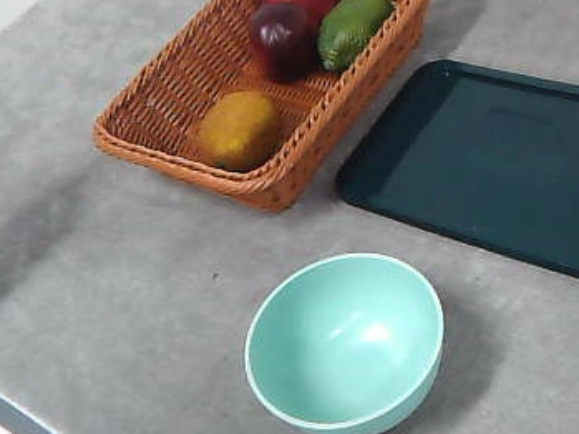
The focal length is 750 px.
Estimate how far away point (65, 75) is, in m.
0.776
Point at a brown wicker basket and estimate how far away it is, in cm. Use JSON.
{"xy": [148, 126], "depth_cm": 63.4}
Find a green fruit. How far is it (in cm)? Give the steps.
Location: (350, 24)
Opposite edges: (330, 11), (368, 42)
Size in the image = sqrt((368 - 330)**2 + (42 - 11)**2) = 49 px
Physical size ~ 4.2 cm
Distance from the camera = focal length * physical size / size in the image = 750 * 4.2 / 49 = 64.3 cm
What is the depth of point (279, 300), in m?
0.475
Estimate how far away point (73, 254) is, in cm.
61.5
